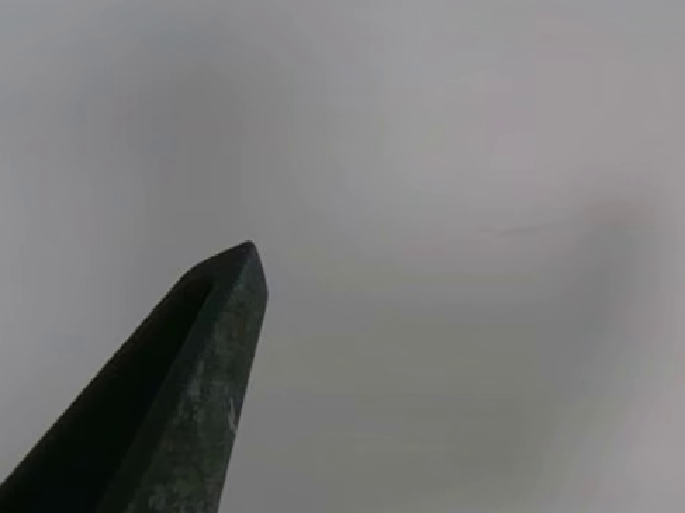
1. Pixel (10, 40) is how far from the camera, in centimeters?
28.5 cm.
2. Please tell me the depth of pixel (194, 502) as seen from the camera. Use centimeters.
9.9 cm.
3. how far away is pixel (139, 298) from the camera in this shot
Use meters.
0.256 m.
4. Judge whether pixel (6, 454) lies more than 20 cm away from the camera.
Yes.
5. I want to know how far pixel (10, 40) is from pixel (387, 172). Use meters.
0.119 m.
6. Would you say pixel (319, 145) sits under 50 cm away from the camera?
Yes.
